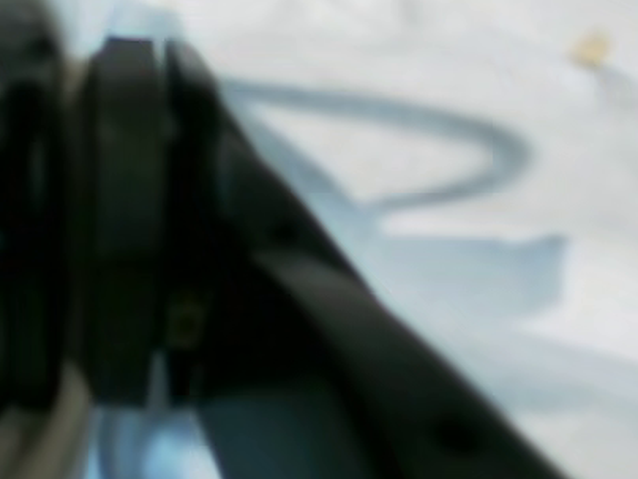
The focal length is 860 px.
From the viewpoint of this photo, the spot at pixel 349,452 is 0.070 m away.
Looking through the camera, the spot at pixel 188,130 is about 0.098 m away.
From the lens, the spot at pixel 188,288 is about 0.098 m away.
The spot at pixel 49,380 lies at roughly 0.101 m from the camera.
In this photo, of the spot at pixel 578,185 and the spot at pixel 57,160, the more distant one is the spot at pixel 578,185.
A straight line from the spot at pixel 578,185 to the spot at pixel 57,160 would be 0.078 m long.
